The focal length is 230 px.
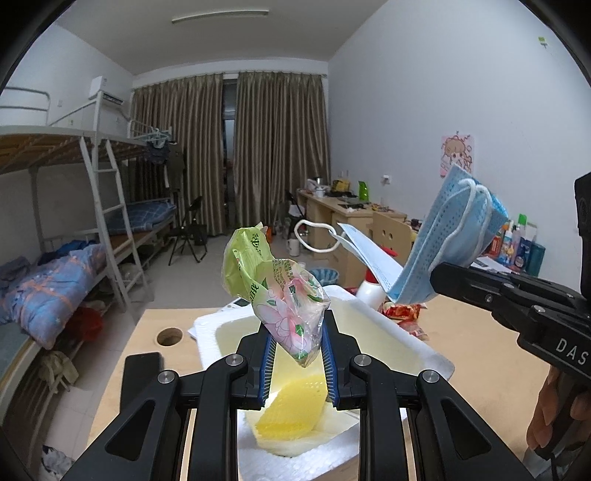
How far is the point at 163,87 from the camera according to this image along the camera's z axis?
7.991 feet

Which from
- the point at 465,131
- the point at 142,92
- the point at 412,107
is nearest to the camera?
the point at 465,131

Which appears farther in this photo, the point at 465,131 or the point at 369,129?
the point at 369,129

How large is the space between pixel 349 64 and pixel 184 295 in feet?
11.216

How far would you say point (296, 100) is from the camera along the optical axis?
3.016 meters

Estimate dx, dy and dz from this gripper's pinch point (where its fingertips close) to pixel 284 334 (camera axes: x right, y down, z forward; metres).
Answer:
(-0.006, 0.001, -0.029)

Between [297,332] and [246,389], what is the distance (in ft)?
0.133

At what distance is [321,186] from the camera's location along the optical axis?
9.120 ft

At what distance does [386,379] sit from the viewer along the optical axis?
0.069 meters

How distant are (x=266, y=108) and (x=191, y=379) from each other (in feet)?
12.356

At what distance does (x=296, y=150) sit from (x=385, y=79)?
1929 mm

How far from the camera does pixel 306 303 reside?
0.372 feet

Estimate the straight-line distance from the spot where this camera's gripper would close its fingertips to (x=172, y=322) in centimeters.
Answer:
42.9

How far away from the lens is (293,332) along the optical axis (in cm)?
10.3

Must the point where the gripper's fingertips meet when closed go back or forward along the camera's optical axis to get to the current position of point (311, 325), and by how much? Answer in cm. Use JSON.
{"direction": "back", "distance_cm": 2.1}

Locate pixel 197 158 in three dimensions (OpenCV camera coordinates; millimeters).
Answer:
(-1547, -1523, 3046)

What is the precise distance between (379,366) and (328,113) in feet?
12.863

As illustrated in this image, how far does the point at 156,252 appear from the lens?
255.7 centimetres

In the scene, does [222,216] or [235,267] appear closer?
[235,267]

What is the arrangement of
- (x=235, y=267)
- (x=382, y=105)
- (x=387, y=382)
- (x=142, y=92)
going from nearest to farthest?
(x=387, y=382), (x=235, y=267), (x=382, y=105), (x=142, y=92)

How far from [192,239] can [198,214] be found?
1.705ft

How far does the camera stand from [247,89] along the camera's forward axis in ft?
9.160

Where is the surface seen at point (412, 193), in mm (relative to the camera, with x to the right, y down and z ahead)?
(944, -524, 1653)

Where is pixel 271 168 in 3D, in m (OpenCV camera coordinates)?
(-0.397, -1.389, 3.346)

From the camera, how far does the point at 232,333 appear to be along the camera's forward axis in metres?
0.233

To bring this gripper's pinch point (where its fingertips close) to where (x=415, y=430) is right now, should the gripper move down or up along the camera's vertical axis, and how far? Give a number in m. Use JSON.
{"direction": "down", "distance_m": 0.026}

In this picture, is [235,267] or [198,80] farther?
[198,80]
